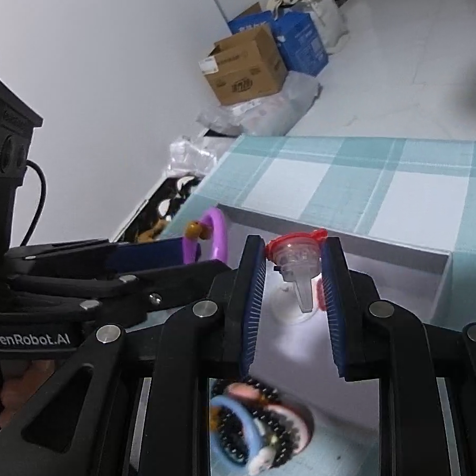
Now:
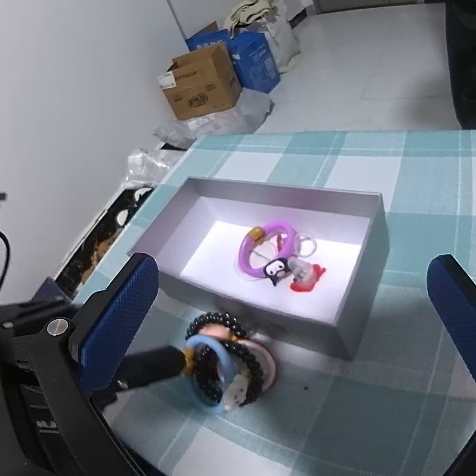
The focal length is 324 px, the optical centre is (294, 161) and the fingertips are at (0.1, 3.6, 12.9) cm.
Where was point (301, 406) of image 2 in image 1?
[333, 474]
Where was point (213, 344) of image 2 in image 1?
[238, 409]
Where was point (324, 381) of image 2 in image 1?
[359, 453]
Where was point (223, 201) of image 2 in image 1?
[259, 230]
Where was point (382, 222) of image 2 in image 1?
[450, 277]
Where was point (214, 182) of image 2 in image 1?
[247, 212]
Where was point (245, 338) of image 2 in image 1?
[276, 402]
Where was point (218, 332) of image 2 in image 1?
[245, 392]
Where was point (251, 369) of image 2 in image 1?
[279, 439]
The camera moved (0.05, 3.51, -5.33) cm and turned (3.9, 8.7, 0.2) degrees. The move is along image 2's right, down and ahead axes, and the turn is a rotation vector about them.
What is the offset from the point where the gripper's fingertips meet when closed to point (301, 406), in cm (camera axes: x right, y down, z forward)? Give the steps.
In image 1: (333, 474)
Lens distortion: too large to triangulate
Depth by eye ≈ 16.2 cm
Right of the camera ≈ 0.5 cm
Down from the camera ≈ 15.5 cm
From the fingertips = (right, down, depth) - fingertips = (0.5, 15.5, 16.2) - (0.1, 3.6, 12.9) = (0.4, 11.9, 3.3) cm
Between the fingers? no
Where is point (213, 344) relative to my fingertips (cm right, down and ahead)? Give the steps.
In image 1: (238, 409)
Lens distortion: too large to triangulate
Depth by eye ≈ 17.8 cm
Right of the camera ≈ -5.2 cm
Down from the camera ≈ 11.6 cm
From the fingertips = (right, down, depth) - fingertips = (-5.2, 11.6, 17.8) - (0.1, 3.6, 12.9) = (-5.3, 8.0, 4.9) cm
Between the fingers? no
